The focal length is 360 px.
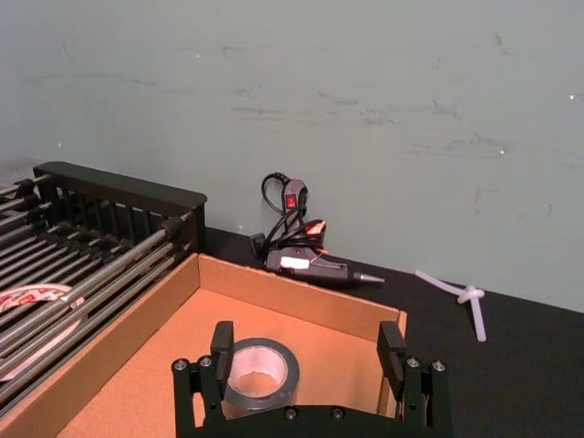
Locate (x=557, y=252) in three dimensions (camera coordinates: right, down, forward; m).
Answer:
(0.252, 0.027, 0.342)

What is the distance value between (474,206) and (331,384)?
21.8cm

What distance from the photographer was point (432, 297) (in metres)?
0.37

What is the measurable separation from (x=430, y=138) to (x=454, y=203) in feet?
0.23

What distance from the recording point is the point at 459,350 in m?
0.31

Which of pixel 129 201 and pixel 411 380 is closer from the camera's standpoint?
pixel 411 380

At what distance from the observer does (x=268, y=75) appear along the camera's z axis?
1.198ft

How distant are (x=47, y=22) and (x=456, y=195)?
20.28 inches

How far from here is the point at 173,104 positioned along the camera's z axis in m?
0.42

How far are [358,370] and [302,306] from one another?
0.240 ft

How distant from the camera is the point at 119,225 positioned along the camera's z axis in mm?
394

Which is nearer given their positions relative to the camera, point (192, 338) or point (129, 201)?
point (192, 338)

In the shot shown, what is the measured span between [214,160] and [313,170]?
0.408 ft

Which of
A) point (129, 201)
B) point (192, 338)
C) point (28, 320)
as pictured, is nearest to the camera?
point (28, 320)

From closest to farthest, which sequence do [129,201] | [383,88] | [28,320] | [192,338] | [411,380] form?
[411,380], [28,320], [192,338], [383,88], [129,201]

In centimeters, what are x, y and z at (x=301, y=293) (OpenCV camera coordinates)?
(0.6, 6.2, 32.1)

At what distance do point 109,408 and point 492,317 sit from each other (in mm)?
341

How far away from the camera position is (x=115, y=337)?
25.8 cm

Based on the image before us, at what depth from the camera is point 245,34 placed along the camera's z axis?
1.167 ft

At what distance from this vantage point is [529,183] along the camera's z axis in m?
0.32

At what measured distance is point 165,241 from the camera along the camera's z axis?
0.32 metres

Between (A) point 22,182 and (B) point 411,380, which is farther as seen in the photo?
(A) point 22,182

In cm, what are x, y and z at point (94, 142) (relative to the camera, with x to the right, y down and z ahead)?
(-27.5, -11.2, 49.0)
